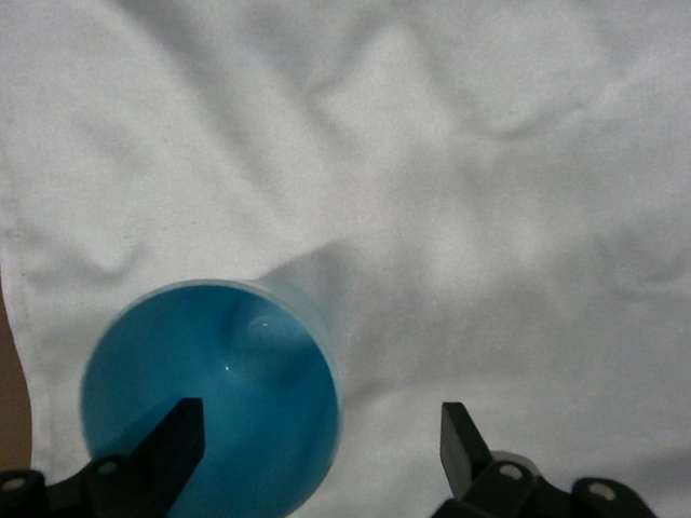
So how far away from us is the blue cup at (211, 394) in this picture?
18.2 cm.
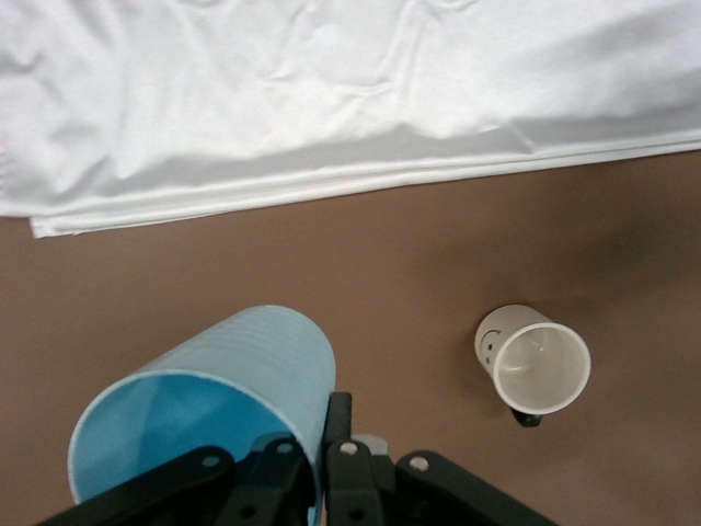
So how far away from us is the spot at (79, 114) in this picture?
44.4 cm.
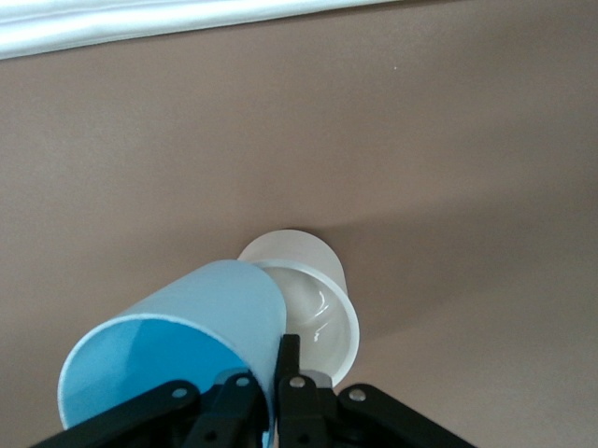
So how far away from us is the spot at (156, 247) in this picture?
28.8 cm.
